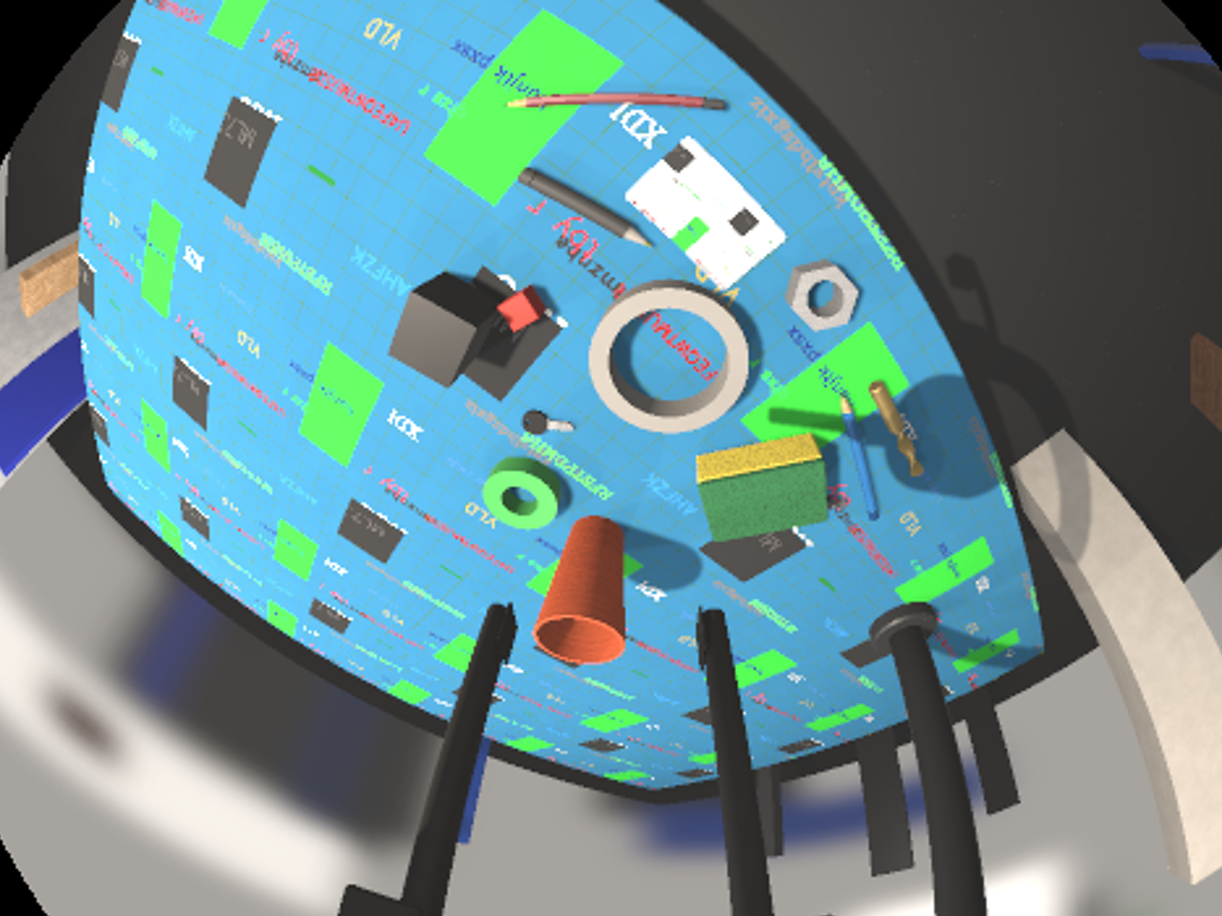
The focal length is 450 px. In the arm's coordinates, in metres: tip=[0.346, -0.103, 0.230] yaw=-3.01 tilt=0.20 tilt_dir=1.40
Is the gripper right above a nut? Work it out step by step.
Nut: at (833, 307)
Spot straight below the gripper: (644, 349)
Offset right in the picture ≈ 0.119 m
Offset up in the picture ≈ 0.045 m
Picture right, in the arm's axes = (cos(yaw), sin(yaw)) = (cos(-3.01), sin(-3.01)) = (-0.991, -0.131)
Picture up, in the arm's axes = (-sin(yaw), cos(yaw)) = (0.131, -0.991)
Move = offset right × picture right + offset up × picture up = 0.119 × (-0.991, -0.131) + 0.045 × (0.131, -0.991) = (-0.112, -0.060) m
New position = tip + move = (0.346, -0.103) + (-0.112, -0.060) = (0.234, -0.163) m
Distance to move = √((-0.112)² + (-0.060)²) = 0.127 m
Lined up (within 0.02 m)? 0.127 ≥ 0.02, so no
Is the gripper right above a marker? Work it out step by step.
Marker: at (582, 205)
Spot straight below the gripper: (644, 349)
Offset right in the picture ≈ -0.036 m
Offset up in the picture ≈ 0.099 m
Picture right, in the arm's axes = (cos(yaw), sin(yaw)) = (cos(-3.01), sin(-3.01)) = (-0.991, -0.131)
Picture up, in the arm's axes = (-sin(yaw), cos(yaw)) = (0.131, -0.991)
Move = offset right × picture right + offset up × picture up = -0.036 × (-0.991, -0.131) + 0.099 × (0.131, -0.991) = (0.049, -0.093) m
New position = tip + move = (0.346, -0.103) + (0.049, -0.093) = (0.395, -0.196) m
Distance to move = √(0.049² + (-0.093)²) = 0.105 m
Lined up (within 0.02 m)? 0.105 ≥ 0.02, so no
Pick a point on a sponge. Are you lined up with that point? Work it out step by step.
Sponge: at (762, 488)
Spot straight below the gripper: (644, 349)
Offset right in the picture ≈ 0.088 m
Offset up in the picture ≈ -0.082 m
Picture right, in the arm's axes = (cos(yaw), sin(yaw)) = (cos(-3.01), sin(-3.01)) = (-0.991, -0.131)
Picture up, in the arm's axes = (-sin(yaw), cos(yaw)) = (0.131, -0.991)
Move = offset right × picture right + offset up × picture up = 0.088 × (-0.991, -0.131) + (-0.082) × (0.131, -0.991) = (-0.098, 0.070) m
New position = tip + move = (0.346, -0.103) + (-0.098, 0.070) = (0.248, -0.033) m
Distance to move = √((-0.098)² + 0.070²) = 0.120 m
Lined up (within 0.02 m)? 0.120 ≥ 0.02, so no
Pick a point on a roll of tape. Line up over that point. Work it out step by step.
Roll of tape: at (668, 409)
Spot straight below the gripper: (644, 349)
Offset right in the picture ≈ 0.018 m
Offset up in the picture ≈ -0.038 m
Picture right, in the arm's axes = (cos(yaw), sin(yaw)) = (cos(-3.01), sin(-3.01)) = (-0.991, -0.131)
Picture up, in the arm's axes = (-sin(yaw), cos(yaw)) = (0.131, -0.991)
Move = offset right × picture right + offset up × picture up = 0.018 × (-0.991, -0.131) + (-0.038) × (0.131, -0.991) = (-0.023, 0.035) m
New position = tip + move = (0.346, -0.103) + (-0.023, 0.035) = (0.323, -0.068) m
Distance to move = √((-0.023)² + 0.035²) = 0.042 m
Lined up already (within 0.02 m)? 0.042 ≥ 0.02, so no
